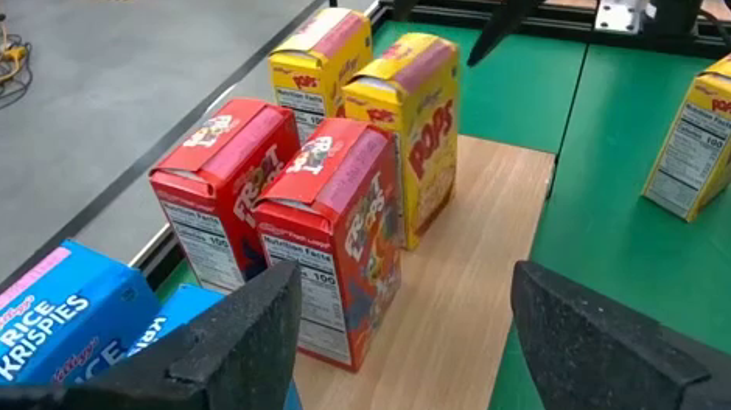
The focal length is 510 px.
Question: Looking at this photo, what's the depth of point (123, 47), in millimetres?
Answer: About 2700 millimetres.

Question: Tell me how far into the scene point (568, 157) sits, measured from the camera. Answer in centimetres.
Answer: About 48.1 centimetres from the camera.

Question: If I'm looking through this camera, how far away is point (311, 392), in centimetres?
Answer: 28.3 centimetres or so.

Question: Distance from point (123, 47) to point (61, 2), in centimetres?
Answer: The distance is about 94.5 centimetres.

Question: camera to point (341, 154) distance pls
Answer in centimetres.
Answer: Depth: 23.4 centimetres.

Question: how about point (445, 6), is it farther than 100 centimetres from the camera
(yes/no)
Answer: No

